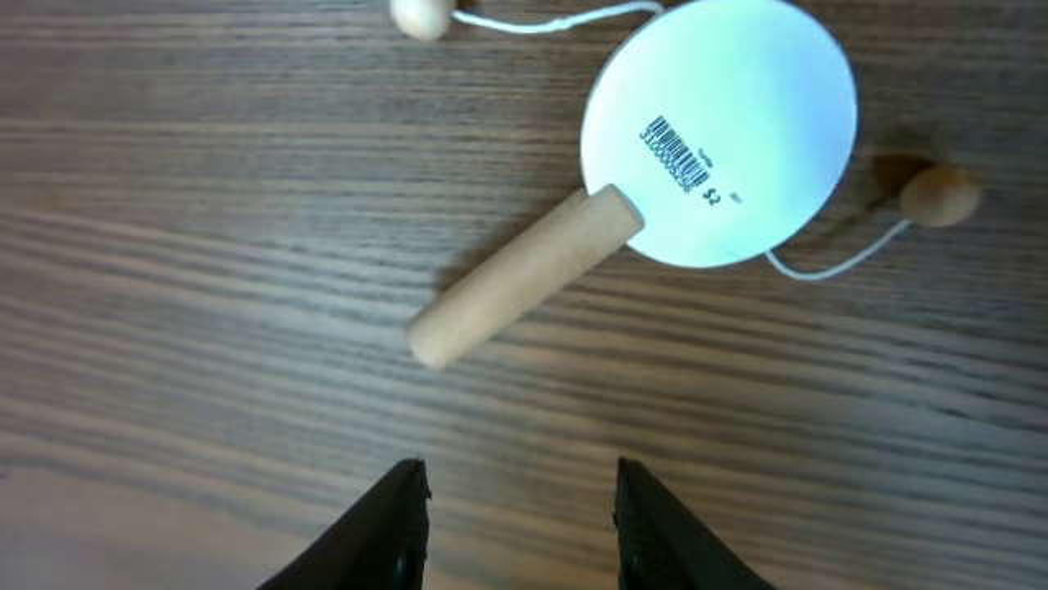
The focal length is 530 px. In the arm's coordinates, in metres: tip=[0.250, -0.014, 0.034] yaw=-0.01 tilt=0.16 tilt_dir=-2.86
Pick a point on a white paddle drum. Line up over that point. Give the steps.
White paddle drum: at (719, 133)
Where the gripper would land: (550, 337)
Gap right in the image ≈ 0.030 m
Gap up in the image ≈ 0.055 m
Image right, in the arm's axes = (cos(yaw), sin(yaw)) = (cos(-0.01), sin(-0.01)) = (1.000, -0.010)
Image up, in the arm's axes = (-sin(yaw), cos(yaw)) = (0.010, 1.000)
Move = gap right × image right + gap up × image up = 0.030 × (1.000, -0.010) + 0.055 × (0.010, 1.000) = (0.031, 0.055) m
Goal = tip + move = (0.250, -0.014) + (0.031, 0.055) = (0.281, 0.041) m
Distance to move = √(0.031² + 0.055²) = 0.063 m
Lined up to begin with (within 0.02 m)? 0.063 ≥ 0.02, so no
